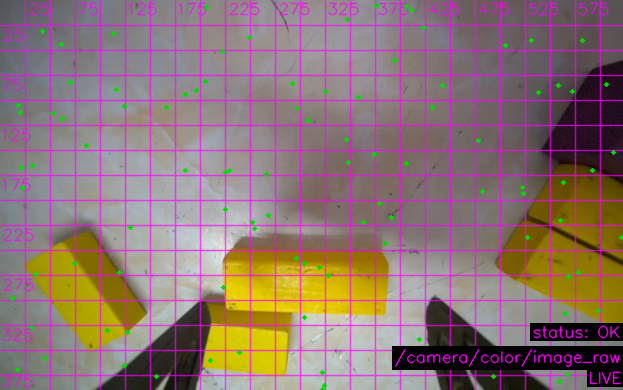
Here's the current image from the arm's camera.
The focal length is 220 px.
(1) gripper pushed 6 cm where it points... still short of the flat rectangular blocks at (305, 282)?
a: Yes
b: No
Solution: b
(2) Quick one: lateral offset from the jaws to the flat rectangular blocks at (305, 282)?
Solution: 0.4 cm to the left
